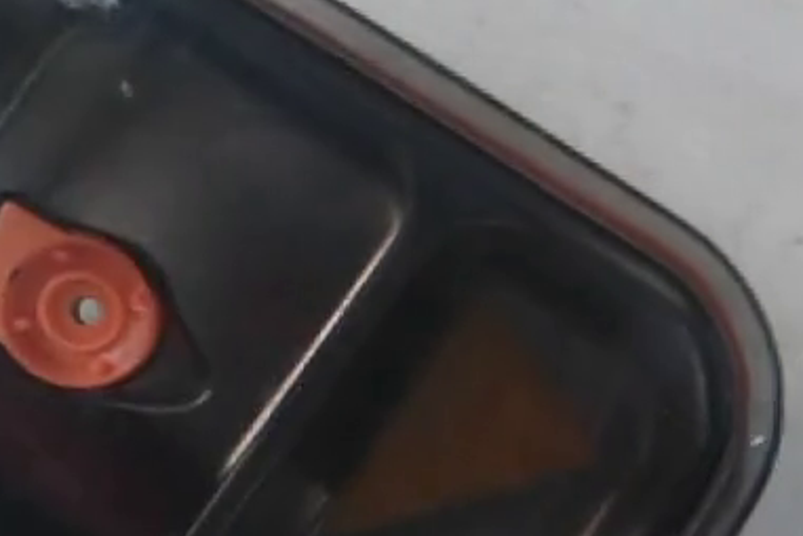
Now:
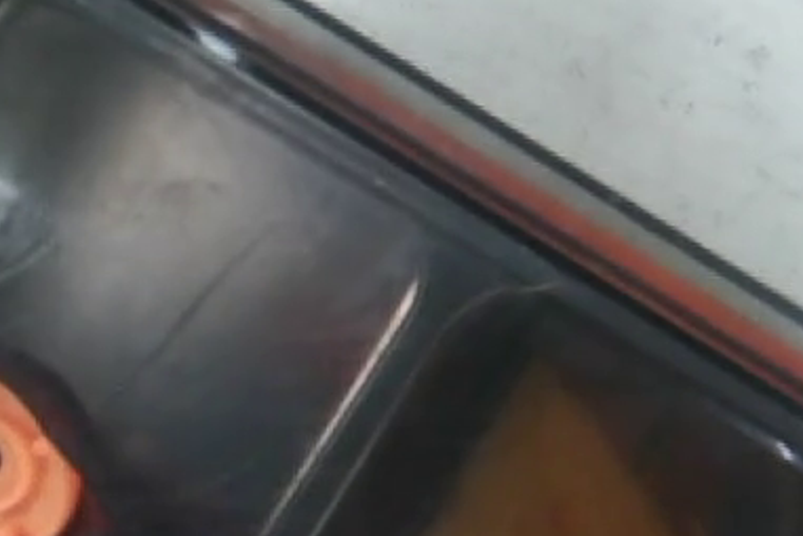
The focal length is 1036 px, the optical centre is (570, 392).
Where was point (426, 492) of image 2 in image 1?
[379, 391]
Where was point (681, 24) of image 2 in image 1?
[569, 76]
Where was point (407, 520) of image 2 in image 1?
[364, 411]
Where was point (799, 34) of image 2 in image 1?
[650, 89]
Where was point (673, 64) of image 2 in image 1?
[563, 103]
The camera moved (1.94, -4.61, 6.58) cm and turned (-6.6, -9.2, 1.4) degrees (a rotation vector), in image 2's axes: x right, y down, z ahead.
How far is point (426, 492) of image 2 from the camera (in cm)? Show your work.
Same point in image 1: (379, 391)
Lens distortion: small
Corrected for the turn = (379, 391) rotated by (6.6, 9.2, -1.4) degrees = (546, 274)
Parallax in y = 274 - 492 = -218 px
Pixels from centre = 274 - 392 = -118 px
Depth = (focal length * move down - pixels from centre * move ahead) / parallax = (1036 * (-4.61) - (-118) * 6.58) / (-218) = (-4775.96 - (-776.44)) / (-218) = -3999.52 / (-218) = 18.3 cm
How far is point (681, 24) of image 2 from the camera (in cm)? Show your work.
Same point in image 1: (569, 76)
Lens distortion: small
Corrected for the turn = (569, 76) rotated by (6.6, 9.2, -1.4) degrees = (731, -67)
Parallax in y = -67 - 24 = -91 px
Pixels from centre = -67 - 392 = -459 px
Depth = (focal length * move down - pixels from centre * move ahead) / parallax = (1036 * (-4.61) - (-459) * 6.58) / (-91) = (-4775.96 - (-3020.22)) / (-91) = -1755.74 / (-91) = 19.3 cm
